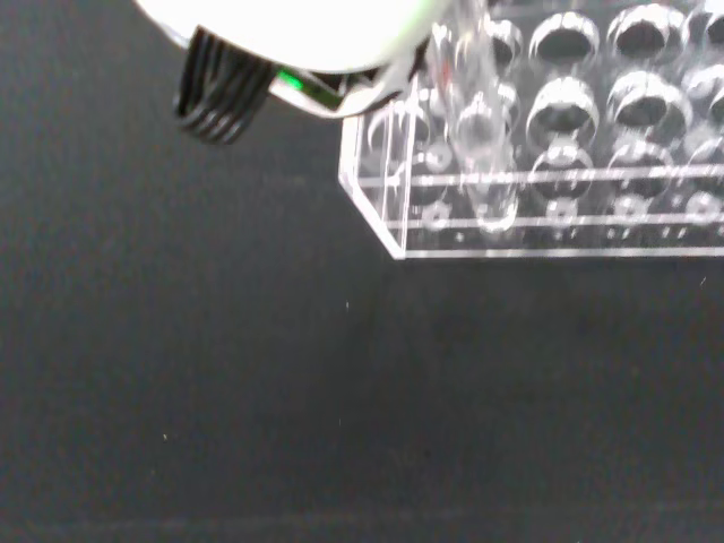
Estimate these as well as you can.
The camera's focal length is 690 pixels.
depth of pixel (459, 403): 25.9 cm.
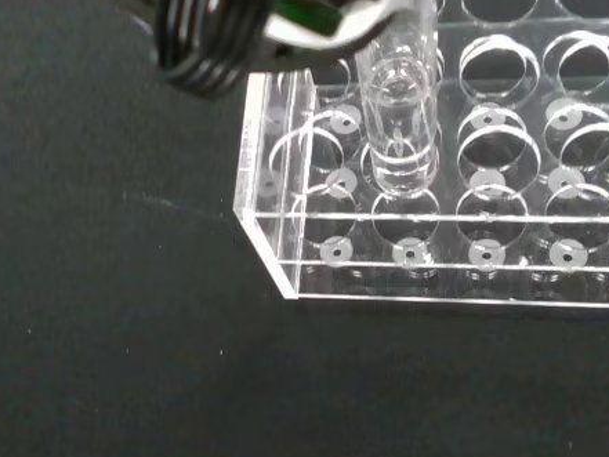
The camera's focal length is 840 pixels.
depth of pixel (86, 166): 31.4 cm.
